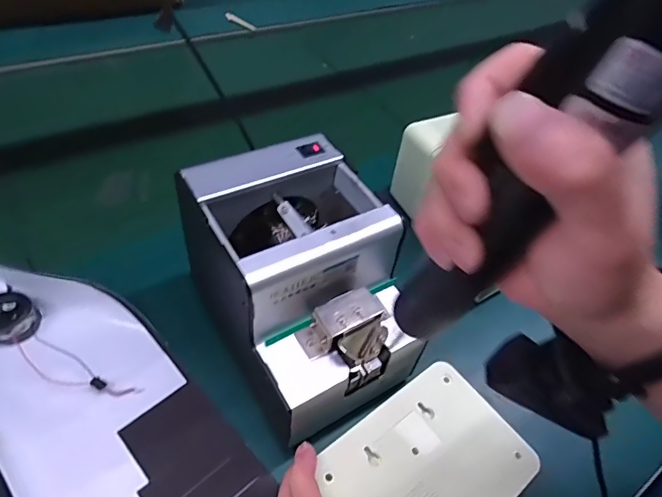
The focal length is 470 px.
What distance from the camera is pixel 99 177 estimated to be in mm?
569

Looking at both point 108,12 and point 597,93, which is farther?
point 108,12

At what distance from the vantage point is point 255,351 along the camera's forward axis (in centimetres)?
33.3

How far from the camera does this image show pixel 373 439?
32.7 centimetres

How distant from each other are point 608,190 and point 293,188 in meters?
0.285

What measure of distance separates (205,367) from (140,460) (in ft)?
0.275

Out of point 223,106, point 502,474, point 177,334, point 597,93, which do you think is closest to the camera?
point 597,93

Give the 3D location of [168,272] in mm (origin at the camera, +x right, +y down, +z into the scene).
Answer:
(-158, 23, 468)

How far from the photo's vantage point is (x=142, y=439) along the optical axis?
0.363 m

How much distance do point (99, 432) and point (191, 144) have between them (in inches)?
15.34

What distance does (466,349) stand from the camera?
0.424m

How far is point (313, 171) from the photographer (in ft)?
1.269

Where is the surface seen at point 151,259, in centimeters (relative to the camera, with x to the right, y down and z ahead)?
(-17.9, 1.1, 48.2)

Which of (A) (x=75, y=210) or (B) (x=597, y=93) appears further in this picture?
(A) (x=75, y=210)

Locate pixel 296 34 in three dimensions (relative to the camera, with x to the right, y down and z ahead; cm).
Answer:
(-5.5, -34.8, 77.1)

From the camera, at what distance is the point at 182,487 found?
1.128 ft

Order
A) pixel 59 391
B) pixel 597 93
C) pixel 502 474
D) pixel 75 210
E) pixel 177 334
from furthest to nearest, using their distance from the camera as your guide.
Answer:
pixel 75 210 → pixel 177 334 → pixel 59 391 → pixel 502 474 → pixel 597 93

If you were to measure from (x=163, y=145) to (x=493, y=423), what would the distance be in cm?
51.8

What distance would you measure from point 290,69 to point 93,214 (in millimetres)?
418

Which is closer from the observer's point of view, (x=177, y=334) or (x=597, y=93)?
(x=597, y=93)

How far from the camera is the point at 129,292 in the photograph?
444mm

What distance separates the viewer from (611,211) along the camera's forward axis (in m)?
0.139

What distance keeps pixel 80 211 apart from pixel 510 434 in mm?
477
